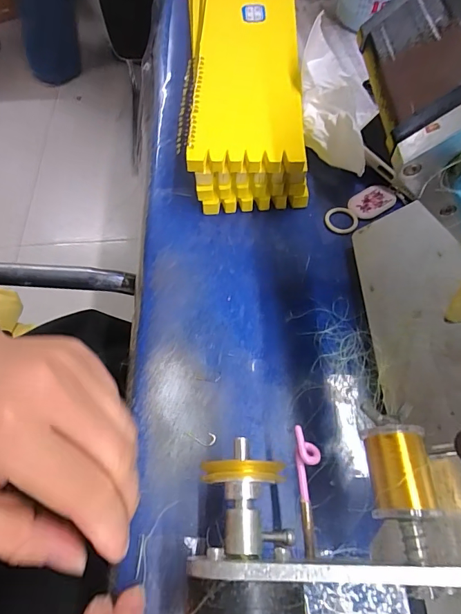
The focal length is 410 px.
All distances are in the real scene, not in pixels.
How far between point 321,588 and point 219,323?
148mm

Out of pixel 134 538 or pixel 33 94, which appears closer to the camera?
pixel 134 538

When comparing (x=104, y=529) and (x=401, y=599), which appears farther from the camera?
(x=401, y=599)

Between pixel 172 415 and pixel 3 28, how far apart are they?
73.14 inches

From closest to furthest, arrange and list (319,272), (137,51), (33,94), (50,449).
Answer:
(50,449)
(319,272)
(137,51)
(33,94)

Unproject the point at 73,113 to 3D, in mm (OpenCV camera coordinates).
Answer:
(-584, -724, 1432)

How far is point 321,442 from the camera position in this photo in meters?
0.234

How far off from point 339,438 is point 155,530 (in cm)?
10.9

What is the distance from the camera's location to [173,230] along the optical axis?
0.995 feet

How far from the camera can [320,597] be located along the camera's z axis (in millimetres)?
204

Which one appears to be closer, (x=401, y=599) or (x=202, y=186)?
(x=401, y=599)

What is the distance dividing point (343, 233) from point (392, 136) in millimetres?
149

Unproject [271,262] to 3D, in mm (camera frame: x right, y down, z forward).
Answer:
(28, -33, 289)

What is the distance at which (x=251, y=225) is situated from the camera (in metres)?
0.306

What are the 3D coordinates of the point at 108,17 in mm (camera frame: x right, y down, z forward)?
(-285, -673, 883)

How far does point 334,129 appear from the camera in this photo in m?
0.301

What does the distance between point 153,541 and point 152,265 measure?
0.548 feet

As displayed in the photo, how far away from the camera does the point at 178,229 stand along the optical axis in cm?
30.4

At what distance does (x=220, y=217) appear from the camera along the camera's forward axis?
0.310 metres

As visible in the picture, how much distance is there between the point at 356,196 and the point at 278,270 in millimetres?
90

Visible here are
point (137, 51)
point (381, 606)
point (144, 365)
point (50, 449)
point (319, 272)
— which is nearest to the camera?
point (50, 449)

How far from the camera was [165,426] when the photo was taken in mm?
236

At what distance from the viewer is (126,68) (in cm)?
134.7
